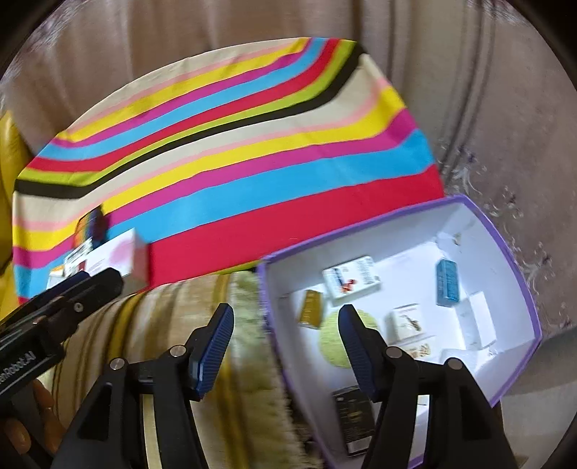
Question: What depth does the camera see pixel x=336, y=61 at?
Answer: Around 33.2 centimeters

Question: I need to know: is pixel x=132, y=250 nearer the camera than pixel x=436, y=210 is? Reply YES or NO.
Answer: YES

Question: depth of pixel x=231, y=263
Answer: Around 22.0 centimeters

Question: From the camera, how far is pixel x=262, y=425?
Answer: Around 10.2 centimeters

Question: Pixel x=348, y=221 nearer to the lens than pixel x=346, y=132? Reply YES or NO.
Answer: YES

Question: Kindly provide the distance between pixel x=132, y=250 and pixel x=436, y=210.
Answer: Around 37.1 centimeters

